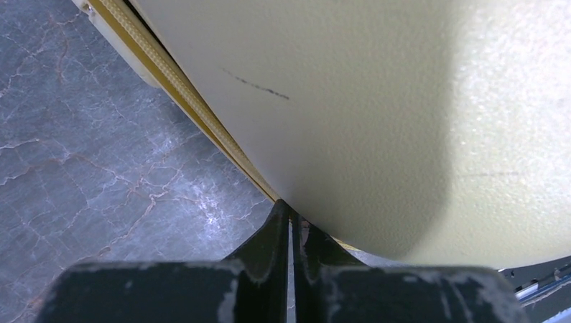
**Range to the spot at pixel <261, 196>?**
27.2 cm

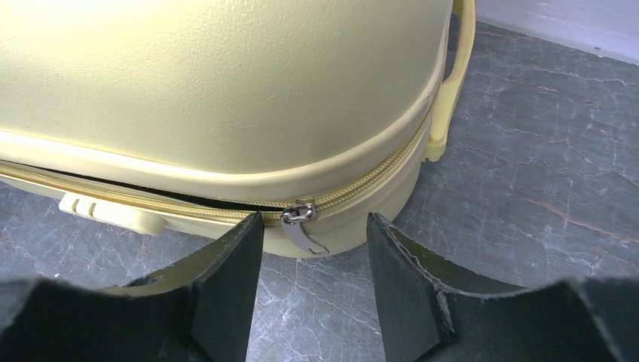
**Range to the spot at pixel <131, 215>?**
16.6 cm

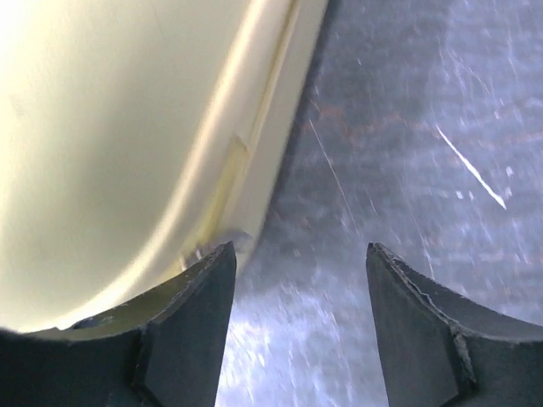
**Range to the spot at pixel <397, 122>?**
26.0 cm

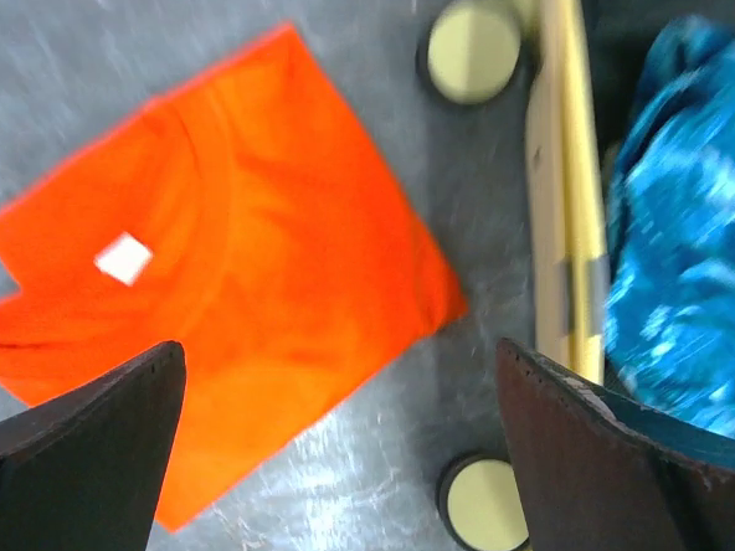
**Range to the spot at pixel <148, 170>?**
31.8 cm

